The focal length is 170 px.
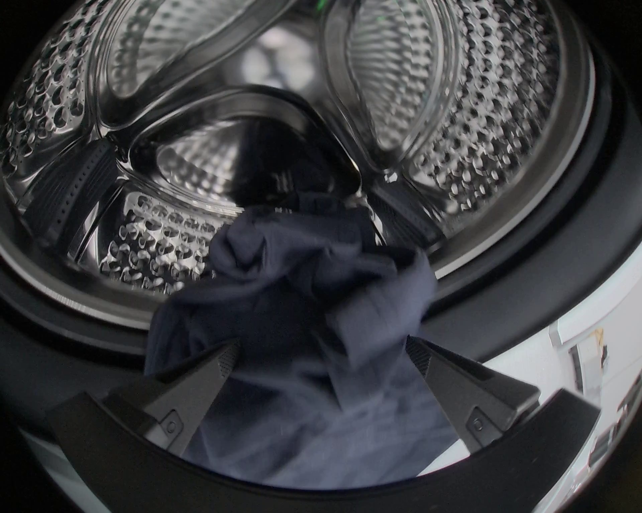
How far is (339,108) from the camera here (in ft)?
0.588

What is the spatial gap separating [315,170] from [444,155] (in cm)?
20.5

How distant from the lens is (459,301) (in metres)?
0.099

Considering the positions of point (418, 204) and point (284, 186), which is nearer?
point (418, 204)

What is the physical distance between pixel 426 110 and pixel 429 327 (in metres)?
0.312

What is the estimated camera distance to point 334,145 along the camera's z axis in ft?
0.753

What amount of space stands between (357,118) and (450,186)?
0.160 metres

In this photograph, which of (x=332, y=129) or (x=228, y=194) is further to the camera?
(x=228, y=194)

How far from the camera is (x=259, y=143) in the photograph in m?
0.210

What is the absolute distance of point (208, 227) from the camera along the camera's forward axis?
24.4 centimetres

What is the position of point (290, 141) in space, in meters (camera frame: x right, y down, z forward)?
(-0.043, -0.164, 0.217)

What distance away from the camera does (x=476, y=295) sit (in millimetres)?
93

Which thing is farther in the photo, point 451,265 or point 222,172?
point 222,172

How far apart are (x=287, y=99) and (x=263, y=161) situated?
0.340 feet

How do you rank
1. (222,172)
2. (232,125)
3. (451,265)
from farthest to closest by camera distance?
(222,172) > (232,125) > (451,265)

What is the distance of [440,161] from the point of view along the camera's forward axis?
0.207m

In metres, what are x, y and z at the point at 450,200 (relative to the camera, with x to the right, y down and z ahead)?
(0.177, -0.077, 0.197)

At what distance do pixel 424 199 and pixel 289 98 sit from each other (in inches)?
9.05

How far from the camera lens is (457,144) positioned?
179 mm

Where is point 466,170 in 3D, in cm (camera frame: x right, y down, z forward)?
(19.5, -11.5, 17.4)

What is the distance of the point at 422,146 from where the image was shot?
23.1cm

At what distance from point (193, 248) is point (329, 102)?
0.852 feet

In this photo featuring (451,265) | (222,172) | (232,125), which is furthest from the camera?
(222,172)
